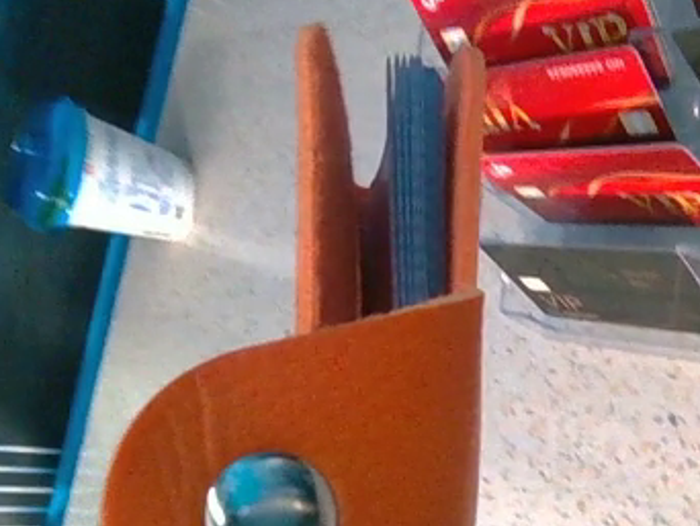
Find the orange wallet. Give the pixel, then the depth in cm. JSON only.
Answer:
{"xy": [369, 490], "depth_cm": 6.1}

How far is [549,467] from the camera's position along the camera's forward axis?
0.318 m

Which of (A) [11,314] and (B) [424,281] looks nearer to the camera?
(B) [424,281]

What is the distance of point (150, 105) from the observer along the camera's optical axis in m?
0.747

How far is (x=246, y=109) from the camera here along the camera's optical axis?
0.587 m

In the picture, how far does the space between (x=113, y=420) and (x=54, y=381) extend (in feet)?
0.412

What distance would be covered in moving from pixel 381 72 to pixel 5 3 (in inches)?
15.34

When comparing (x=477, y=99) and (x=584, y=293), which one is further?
(x=584, y=293)

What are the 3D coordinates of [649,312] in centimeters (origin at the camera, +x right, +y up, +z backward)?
(10.9, -1.8, -28.1)

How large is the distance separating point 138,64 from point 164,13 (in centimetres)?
5.3

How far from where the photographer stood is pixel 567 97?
9.73 inches

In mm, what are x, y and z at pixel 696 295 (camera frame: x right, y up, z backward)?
(114, -11, -254)

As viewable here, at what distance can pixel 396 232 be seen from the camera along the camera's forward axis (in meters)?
0.089

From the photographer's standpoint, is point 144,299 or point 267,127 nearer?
point 267,127

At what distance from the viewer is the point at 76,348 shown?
2.483 ft

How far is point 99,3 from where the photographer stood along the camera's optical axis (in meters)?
0.739

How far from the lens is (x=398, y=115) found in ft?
0.297
